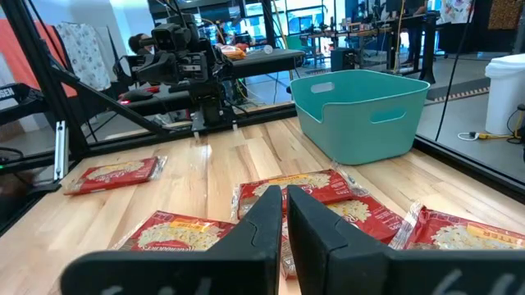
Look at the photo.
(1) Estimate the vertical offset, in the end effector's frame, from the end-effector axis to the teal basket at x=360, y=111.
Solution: down 3.3 centimeters
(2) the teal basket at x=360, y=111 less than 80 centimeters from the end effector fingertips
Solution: yes
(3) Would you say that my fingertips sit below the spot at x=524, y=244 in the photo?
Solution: no
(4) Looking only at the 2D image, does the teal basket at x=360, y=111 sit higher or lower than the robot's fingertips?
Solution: higher
